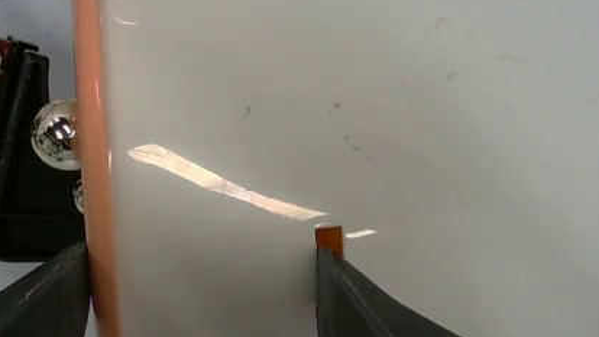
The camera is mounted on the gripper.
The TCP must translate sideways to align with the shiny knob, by 48 mm to the left.
